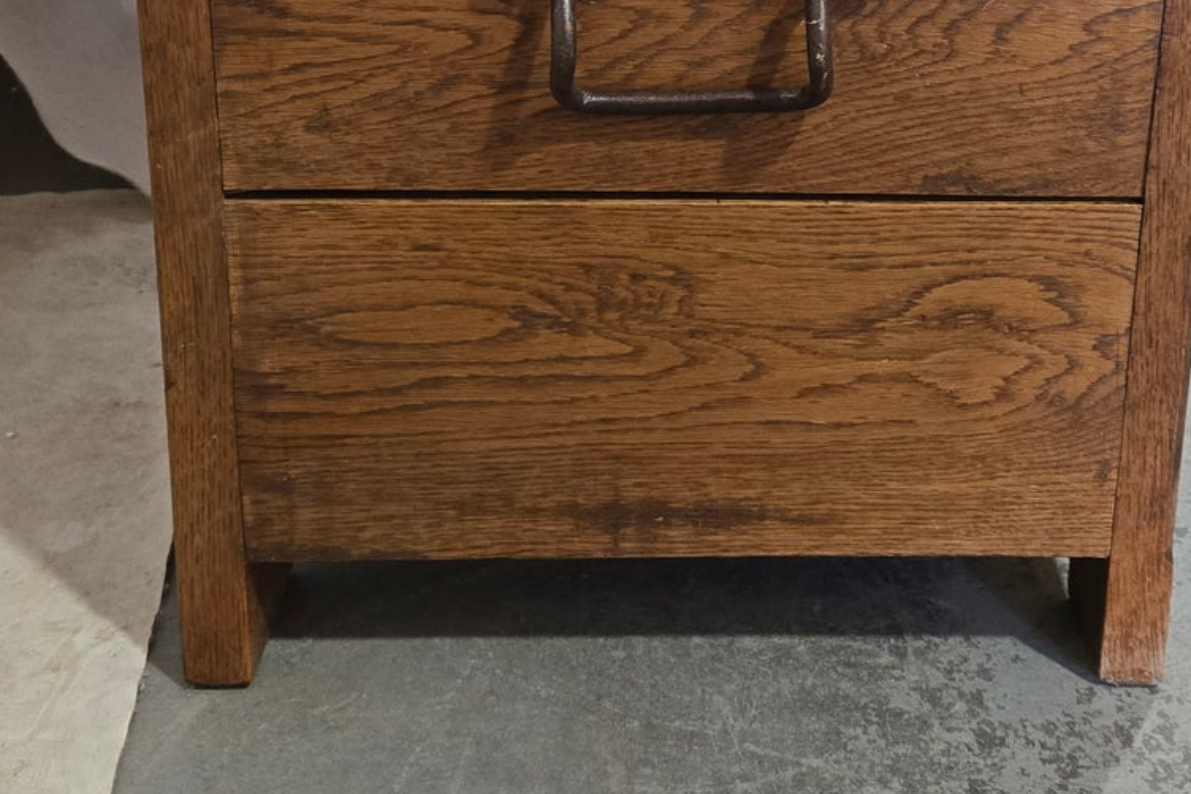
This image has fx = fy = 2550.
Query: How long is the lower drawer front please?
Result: 0.52 m
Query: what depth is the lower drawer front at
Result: 1.50 m
